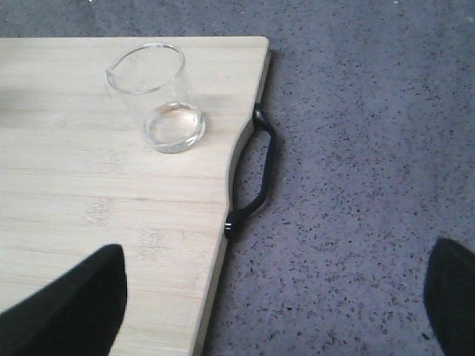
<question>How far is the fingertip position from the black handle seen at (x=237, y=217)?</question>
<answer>0.152 m</answer>
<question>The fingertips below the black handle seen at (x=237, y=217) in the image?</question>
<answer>yes</answer>
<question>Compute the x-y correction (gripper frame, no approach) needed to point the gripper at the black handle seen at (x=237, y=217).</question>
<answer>left by 0.027 m and down by 0.058 m</answer>
